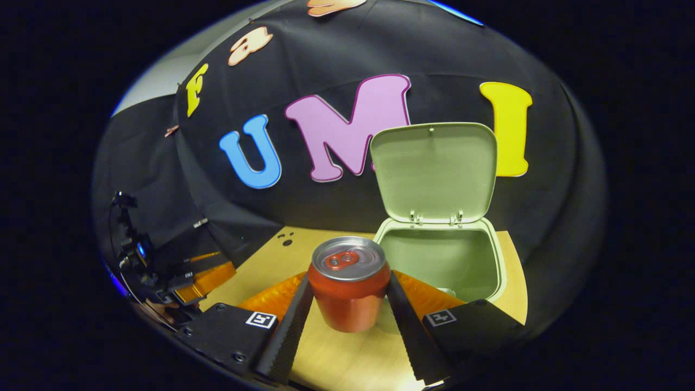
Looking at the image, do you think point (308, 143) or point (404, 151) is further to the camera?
point (308, 143)

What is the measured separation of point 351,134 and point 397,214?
0.258 metres

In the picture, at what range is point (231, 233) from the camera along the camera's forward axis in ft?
2.692

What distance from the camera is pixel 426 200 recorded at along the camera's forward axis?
0.273 m

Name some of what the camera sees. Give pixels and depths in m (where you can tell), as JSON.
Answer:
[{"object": "bin", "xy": [442, 260], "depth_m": 0.351}, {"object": "can", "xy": [349, 285], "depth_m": 0.104}, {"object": "bench", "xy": [336, 358]}]

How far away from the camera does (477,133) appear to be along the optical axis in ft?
0.547

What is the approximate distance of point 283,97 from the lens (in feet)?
1.287

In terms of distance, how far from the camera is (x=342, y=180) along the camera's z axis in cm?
52.9

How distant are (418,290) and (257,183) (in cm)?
69.4

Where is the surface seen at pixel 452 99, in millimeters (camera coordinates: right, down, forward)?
(233, -263, 276)

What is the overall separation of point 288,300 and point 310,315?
418 mm

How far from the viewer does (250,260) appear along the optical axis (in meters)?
0.663

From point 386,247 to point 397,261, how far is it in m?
0.095

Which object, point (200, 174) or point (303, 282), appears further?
point (200, 174)

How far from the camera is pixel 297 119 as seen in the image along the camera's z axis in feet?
1.409

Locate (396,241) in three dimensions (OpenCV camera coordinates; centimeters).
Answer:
(10.4, 9.7, 36.0)

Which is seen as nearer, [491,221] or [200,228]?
[491,221]

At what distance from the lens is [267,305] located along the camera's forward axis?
0.270ft
